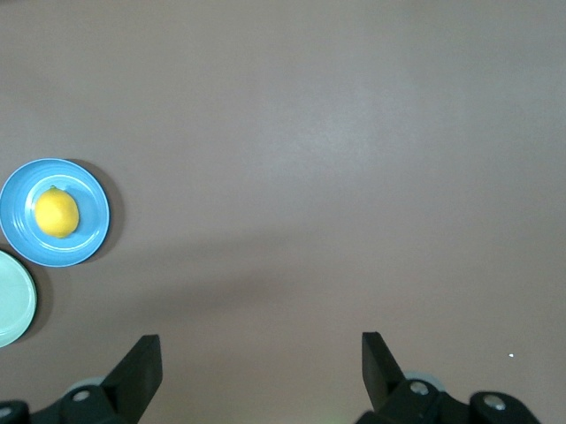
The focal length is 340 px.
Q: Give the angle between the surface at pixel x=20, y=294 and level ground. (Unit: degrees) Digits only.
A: 5
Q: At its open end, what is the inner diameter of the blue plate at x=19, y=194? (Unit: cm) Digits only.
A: 17.9
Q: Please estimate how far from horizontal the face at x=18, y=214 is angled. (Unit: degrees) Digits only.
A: 19
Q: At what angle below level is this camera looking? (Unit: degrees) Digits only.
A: 84
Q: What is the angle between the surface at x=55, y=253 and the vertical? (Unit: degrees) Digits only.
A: 71
